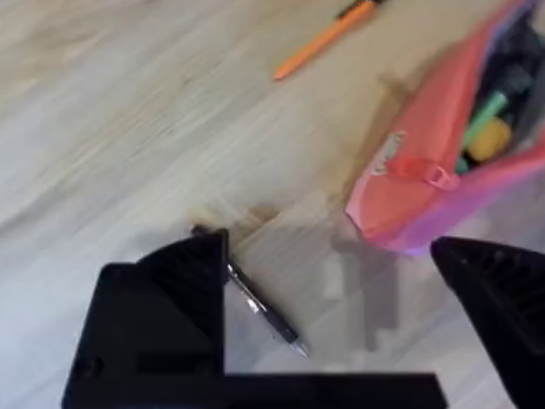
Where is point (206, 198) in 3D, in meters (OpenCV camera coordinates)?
(-0.058, -0.005, 0.397)

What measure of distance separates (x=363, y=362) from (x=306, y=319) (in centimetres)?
5.8

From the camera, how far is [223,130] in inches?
16.07

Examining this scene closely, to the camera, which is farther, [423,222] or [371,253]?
[371,253]

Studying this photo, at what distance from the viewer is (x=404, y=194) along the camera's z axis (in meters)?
0.336

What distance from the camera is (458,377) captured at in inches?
15.55

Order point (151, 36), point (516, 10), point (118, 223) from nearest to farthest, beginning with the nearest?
point (516, 10), point (118, 223), point (151, 36)

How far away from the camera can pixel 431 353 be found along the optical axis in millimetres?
395

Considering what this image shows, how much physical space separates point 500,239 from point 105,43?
394 millimetres

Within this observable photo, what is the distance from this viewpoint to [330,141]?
16.35 inches

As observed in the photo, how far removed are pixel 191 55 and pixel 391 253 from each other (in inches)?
9.91

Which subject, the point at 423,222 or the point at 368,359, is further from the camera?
the point at 368,359

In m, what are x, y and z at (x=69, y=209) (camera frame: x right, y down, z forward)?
(-0.178, 0.004, 0.385)

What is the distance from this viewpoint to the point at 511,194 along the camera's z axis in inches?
16.66

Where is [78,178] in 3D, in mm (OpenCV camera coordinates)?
(-172, -23, 390)

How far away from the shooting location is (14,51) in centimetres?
40.3

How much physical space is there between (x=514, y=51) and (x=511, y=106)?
0.049 metres

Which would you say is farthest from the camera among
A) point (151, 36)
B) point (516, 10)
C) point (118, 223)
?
point (151, 36)

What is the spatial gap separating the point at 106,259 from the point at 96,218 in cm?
3.7

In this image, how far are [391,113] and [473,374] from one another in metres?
0.234

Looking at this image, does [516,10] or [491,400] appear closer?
[516,10]

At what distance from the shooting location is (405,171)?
1.094 ft

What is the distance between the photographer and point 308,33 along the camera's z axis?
16.89 inches
